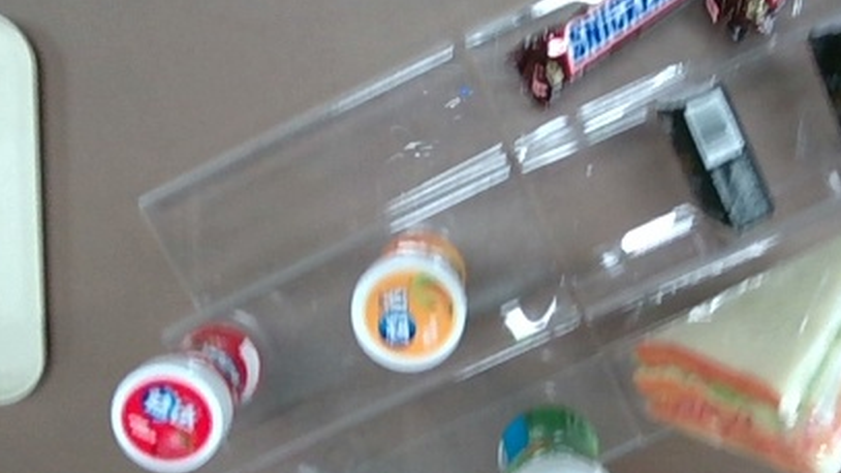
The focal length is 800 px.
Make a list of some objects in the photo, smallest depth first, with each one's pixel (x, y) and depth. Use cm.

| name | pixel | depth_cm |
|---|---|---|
| white plastic bottle | [410, 306] | 38.2 |
| chocolate bar | [718, 162] | 40.0 |

